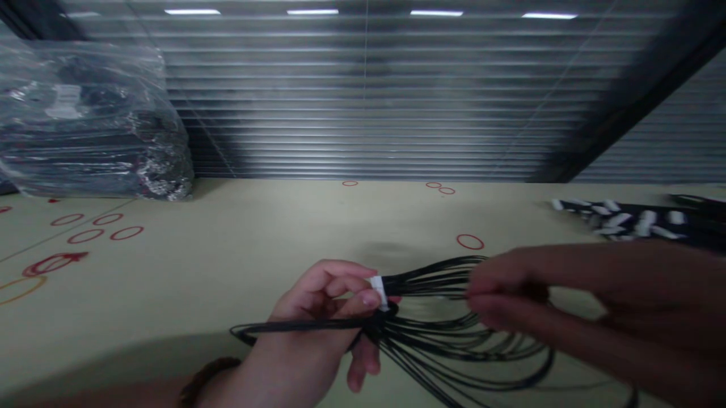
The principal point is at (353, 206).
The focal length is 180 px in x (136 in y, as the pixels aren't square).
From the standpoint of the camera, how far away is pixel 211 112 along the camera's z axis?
400 mm

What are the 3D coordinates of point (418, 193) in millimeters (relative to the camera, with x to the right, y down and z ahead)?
(152, -39, 421)

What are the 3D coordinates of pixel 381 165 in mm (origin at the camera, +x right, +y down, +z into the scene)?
(71, -138, 463)

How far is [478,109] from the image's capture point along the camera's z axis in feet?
1.24

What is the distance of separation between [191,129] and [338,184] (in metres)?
0.38

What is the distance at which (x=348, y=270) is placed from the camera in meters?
0.14

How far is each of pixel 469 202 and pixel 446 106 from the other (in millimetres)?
270

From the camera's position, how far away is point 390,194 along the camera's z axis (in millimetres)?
417

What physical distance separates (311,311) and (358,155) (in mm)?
424

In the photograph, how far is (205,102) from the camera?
0.38 m

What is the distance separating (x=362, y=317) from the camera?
4.76 inches

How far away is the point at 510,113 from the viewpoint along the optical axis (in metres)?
0.38

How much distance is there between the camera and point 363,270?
136mm

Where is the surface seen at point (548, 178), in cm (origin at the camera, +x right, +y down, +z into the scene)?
(49.8, -9.4, 46.1)

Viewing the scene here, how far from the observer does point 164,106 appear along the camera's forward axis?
1.051 feet

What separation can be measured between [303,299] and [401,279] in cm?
7.4
